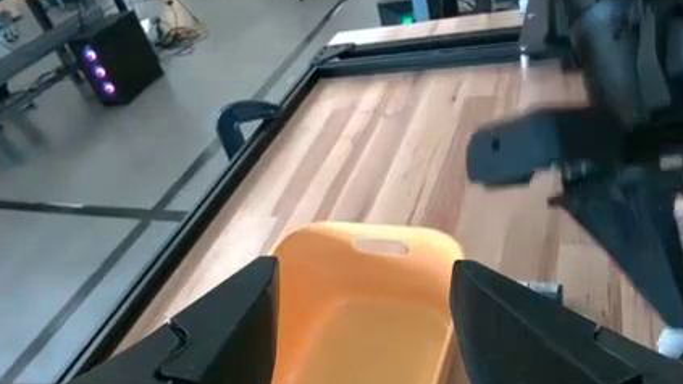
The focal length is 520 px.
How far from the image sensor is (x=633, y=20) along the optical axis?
0.23 metres

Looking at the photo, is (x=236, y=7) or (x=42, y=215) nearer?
(x=42, y=215)

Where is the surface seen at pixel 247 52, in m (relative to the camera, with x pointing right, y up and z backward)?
(-0.647, 0.961, -3.582)

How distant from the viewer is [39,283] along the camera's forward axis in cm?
207.7

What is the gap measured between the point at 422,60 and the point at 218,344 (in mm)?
739

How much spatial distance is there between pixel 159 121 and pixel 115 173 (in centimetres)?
50.2

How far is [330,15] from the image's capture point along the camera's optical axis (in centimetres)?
373.4

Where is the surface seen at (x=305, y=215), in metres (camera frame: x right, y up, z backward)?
(-0.038, -0.025, -0.559)

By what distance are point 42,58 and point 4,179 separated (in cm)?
108.5

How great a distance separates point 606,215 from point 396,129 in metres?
0.42

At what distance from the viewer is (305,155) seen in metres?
0.66

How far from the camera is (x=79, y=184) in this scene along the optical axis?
8.813 ft

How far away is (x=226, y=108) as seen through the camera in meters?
0.72

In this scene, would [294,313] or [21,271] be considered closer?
[294,313]

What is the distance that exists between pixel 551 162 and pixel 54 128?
3812 mm

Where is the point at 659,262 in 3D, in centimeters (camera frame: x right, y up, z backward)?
(13.8, -3.0, -22.9)

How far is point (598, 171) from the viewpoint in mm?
224

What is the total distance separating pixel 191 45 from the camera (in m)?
4.04

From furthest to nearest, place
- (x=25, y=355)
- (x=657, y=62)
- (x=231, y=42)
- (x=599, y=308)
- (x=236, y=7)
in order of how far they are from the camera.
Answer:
(x=236, y=7) → (x=231, y=42) → (x=25, y=355) → (x=599, y=308) → (x=657, y=62)

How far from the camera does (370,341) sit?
406 millimetres

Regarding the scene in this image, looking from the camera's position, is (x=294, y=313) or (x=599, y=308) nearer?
(x=599, y=308)

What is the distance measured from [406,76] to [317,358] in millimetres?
475

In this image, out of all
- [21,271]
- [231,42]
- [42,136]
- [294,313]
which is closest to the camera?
[294,313]
